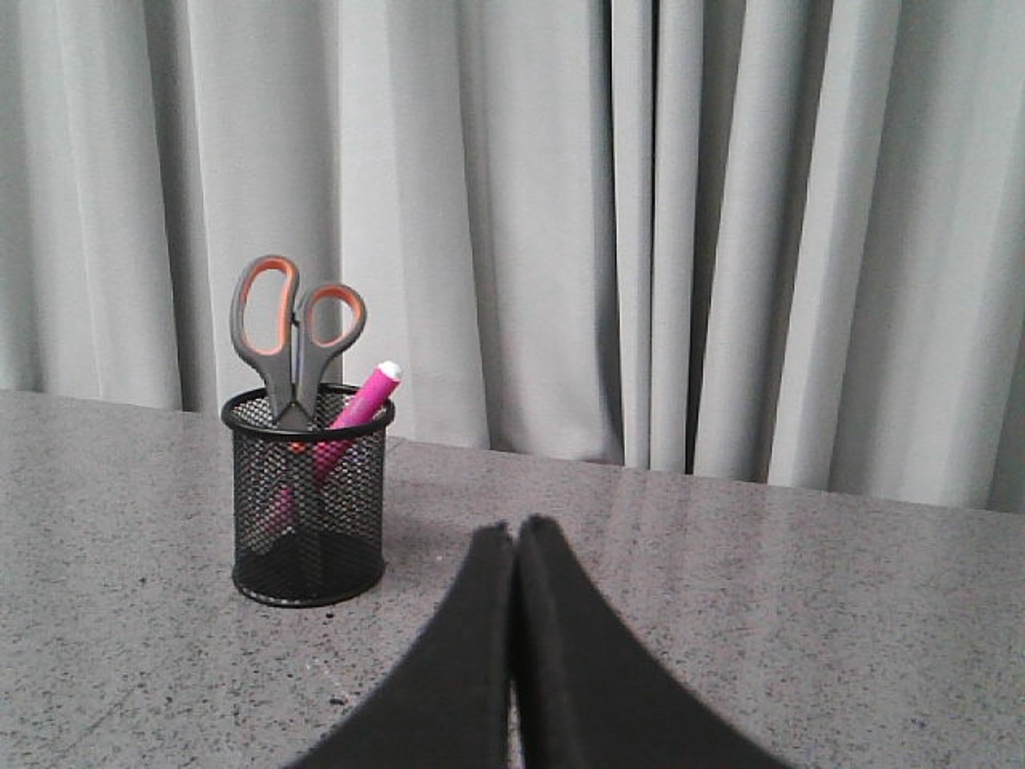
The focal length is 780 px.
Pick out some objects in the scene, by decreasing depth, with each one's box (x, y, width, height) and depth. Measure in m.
- gray curtain: [0, 0, 1025, 509]; 0.614 m
- gray scissors: [231, 255, 136, 176]; 0.455 m
- pink marker: [314, 360, 88, 125]; 0.432 m
- black mesh pen holder: [221, 384, 173, 223]; 0.407 m

